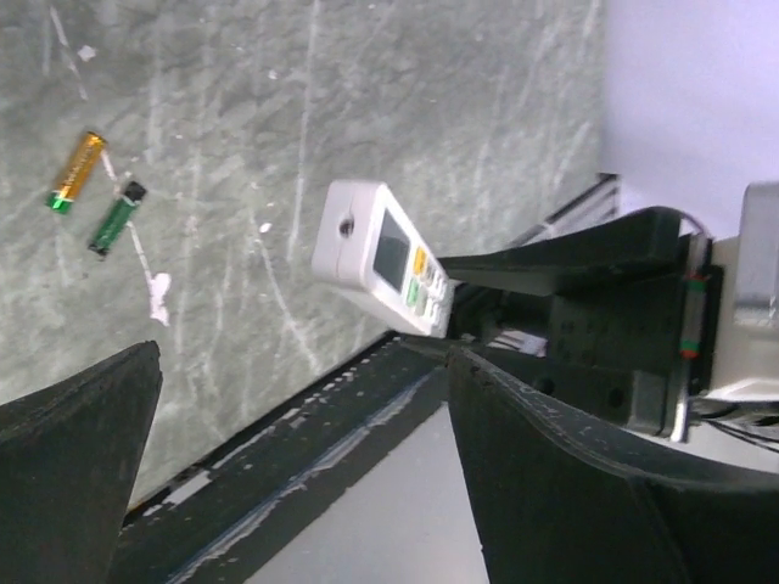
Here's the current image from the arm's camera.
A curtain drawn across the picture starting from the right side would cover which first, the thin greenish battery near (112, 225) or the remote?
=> the remote
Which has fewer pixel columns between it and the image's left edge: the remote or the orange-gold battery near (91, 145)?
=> the orange-gold battery
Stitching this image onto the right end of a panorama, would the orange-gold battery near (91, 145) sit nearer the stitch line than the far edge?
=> yes
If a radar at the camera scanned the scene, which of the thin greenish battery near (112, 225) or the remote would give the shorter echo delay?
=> the remote
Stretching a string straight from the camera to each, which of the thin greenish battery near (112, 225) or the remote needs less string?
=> the remote
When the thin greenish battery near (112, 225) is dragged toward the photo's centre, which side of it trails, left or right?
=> left
